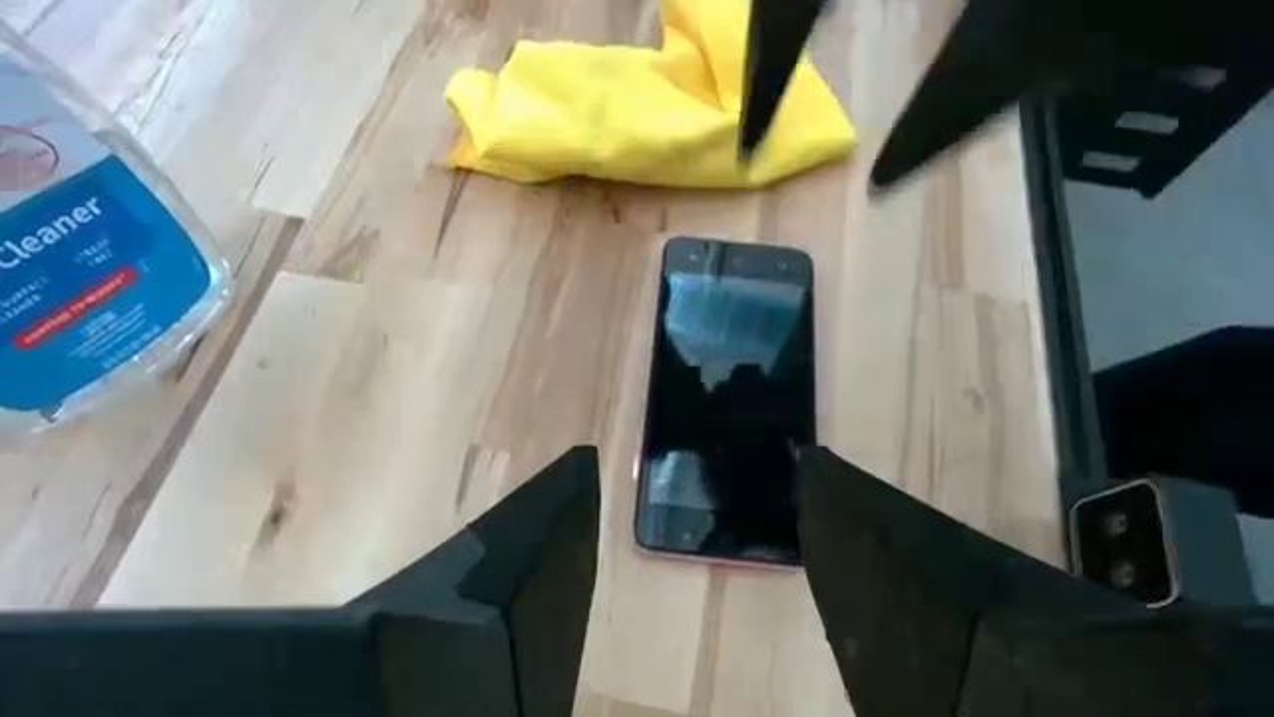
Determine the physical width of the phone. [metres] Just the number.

0.072

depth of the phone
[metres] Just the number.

0.277

